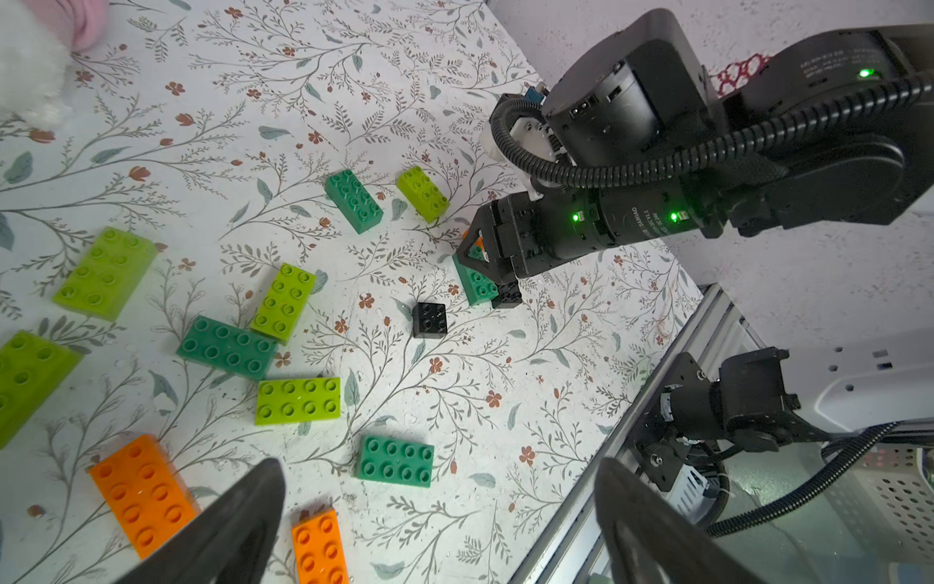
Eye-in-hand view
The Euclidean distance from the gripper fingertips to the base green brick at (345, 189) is 32.0 cm.
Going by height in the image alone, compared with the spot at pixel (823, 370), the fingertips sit lower.
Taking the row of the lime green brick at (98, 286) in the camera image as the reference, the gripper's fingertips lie below it.
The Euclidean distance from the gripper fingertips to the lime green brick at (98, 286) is 30.5 cm.
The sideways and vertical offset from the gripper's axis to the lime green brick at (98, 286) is 26.0 cm to the left and 2.2 cm down.
